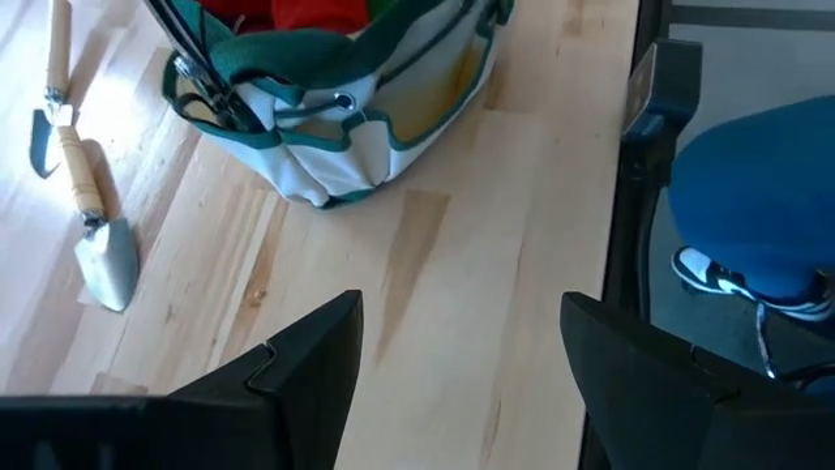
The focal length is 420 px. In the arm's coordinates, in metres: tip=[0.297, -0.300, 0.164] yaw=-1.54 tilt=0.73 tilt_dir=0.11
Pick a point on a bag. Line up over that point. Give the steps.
Bag: pixel (355, 98)
Going straight down, the gripper lands at: (456, 366)
Offset right in the image ≈ -0.041 m
Offset up in the image ≈ 0.102 m
Image right, in the arm's axes = (cos(yaw), sin(yaw)) = (cos(-1.54), sin(-1.54)) = (0.031, -1.000)
Image up, in the arm's axes = (-sin(yaw), cos(yaw)) = (1.000, 0.031)
Move = offset right × image right + offset up × image up = -0.041 × (0.031, -1.000) + 0.102 × (1.000, 0.031) = (0.101, 0.044) m
New position = tip + move = (0.297, -0.300) + (0.101, 0.044) = (0.398, -0.256) m
Length of the move = √(0.101² + 0.044²) = 0.110 m
Lined up to begin with (within 0.02 m)? 0.110 ≥ 0.02, so no
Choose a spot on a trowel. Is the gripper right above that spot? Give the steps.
Trowel: pixel (106, 248)
Going straight down, the gripper lands at: (456, 366)
Offset right in the image ≈ -0.261 m
Offset up in the image ≈ 0.088 m
Image right, in the arm's axes = (cos(yaw), sin(yaw)) = (cos(-1.54), sin(-1.54)) = (0.031, -1.000)
Image up, in the arm's axes = (-sin(yaw), cos(yaw)) = (1.000, 0.031)
Move = offset right × image right + offset up × image up = -0.261 × (0.031, -1.000) + 0.088 × (1.000, 0.031) = (0.080, 0.264) m
New position = tip + move = (0.297, -0.300) + (0.080, 0.264) = (0.377, -0.036) m
Length of the move = √(0.080² + 0.264²) = 0.276 m
Lined up (within 0.02 m)? 0.276 ≥ 0.02, so no
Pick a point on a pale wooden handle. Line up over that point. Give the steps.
Pale wooden handle: pixel (85, 191)
Going straight down, the gripper lands at: (456, 366)
Offset right in the image ≈ -0.286 m
Offset up in the image ≈ 0.135 m
Image right, in the arm's axes = (cos(yaw), sin(yaw)) = (cos(-1.54), sin(-1.54)) = (0.031, -1.000)
Image up, in the arm's axes = (-sin(yaw), cos(yaw)) = (1.000, 0.031)
Move = offset right × image right + offset up × image up = -0.286 × (0.031, -1.000) + 0.135 × (1.000, 0.031) = (0.126, 0.290) m
New position = tip + move = (0.297, -0.300) + (0.126, 0.290) = (0.423, -0.010) m
Length of the move = √(0.126² + 0.290²) = 0.316 m
Lined up to begin with (within 0.02 m)? 0.316 ≥ 0.02, so no
